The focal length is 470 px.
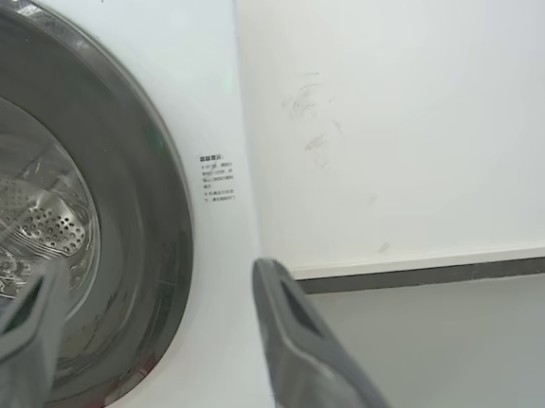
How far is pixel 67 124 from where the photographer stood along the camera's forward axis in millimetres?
390

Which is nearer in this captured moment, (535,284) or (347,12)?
(347,12)

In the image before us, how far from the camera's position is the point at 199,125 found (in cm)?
42.9

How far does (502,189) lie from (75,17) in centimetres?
101.2

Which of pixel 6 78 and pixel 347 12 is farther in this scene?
pixel 347 12

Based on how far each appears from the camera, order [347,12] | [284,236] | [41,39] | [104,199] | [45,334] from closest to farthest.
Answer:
[45,334] < [41,39] < [104,199] < [347,12] < [284,236]

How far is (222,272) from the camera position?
18.92 inches

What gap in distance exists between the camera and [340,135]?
3.533 ft

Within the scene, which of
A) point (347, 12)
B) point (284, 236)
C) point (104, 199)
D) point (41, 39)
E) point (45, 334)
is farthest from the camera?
point (284, 236)

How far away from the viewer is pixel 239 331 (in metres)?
0.508

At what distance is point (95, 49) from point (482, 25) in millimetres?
878

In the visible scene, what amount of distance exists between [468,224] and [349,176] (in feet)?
0.963

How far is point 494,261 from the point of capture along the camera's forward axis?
1207 millimetres

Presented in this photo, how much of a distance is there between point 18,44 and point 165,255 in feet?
0.716

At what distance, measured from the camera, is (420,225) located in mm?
1166

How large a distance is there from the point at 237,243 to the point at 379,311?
0.731 metres

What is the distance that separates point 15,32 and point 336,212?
874 mm

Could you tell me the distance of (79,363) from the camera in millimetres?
461

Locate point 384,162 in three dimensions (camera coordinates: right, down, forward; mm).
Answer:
(230, -87, 1107)

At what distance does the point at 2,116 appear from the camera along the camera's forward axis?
0.425 meters

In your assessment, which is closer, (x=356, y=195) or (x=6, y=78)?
(x=6, y=78)

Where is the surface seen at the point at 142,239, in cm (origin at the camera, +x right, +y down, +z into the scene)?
(-11.9, 3.2, 42.1)

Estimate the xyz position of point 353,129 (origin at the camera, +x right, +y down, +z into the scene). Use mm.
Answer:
(160, -156, 1076)
